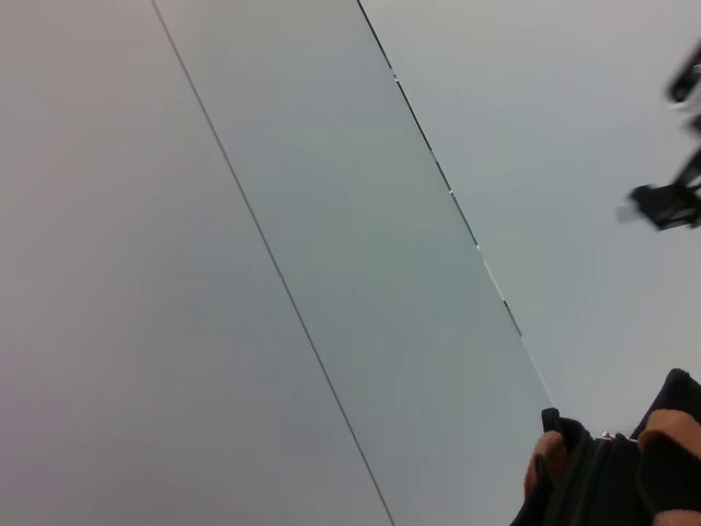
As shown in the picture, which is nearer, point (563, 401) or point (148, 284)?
point (148, 284)

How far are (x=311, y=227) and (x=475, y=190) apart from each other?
0.31m

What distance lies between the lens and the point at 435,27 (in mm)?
850

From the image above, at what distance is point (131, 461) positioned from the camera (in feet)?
1.43

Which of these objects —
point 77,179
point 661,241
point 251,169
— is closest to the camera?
point 77,179

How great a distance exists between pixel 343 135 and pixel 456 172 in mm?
198

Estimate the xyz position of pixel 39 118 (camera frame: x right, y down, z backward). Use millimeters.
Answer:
(-216, -105, -481)

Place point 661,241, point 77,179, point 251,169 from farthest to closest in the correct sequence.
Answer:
point 661,241
point 251,169
point 77,179

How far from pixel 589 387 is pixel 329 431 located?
17.28 inches

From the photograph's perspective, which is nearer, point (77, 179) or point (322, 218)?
point (77, 179)

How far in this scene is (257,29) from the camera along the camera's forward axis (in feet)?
2.32

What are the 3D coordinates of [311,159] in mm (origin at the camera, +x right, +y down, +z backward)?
(-33, -110, -689)

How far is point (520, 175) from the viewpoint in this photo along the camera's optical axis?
84.3 centimetres

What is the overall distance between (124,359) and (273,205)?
8.69 inches

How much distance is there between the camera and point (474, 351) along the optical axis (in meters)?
0.78

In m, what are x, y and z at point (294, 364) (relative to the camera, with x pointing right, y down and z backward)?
(-0.042, 0.083, -0.565)

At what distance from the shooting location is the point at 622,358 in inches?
32.83

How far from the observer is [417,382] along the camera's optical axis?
0.68 m

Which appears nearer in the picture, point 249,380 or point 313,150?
point 249,380

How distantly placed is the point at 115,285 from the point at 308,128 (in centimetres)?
30.8

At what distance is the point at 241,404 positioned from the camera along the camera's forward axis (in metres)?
0.51

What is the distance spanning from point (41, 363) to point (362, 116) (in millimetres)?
491

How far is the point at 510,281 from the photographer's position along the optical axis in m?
0.88
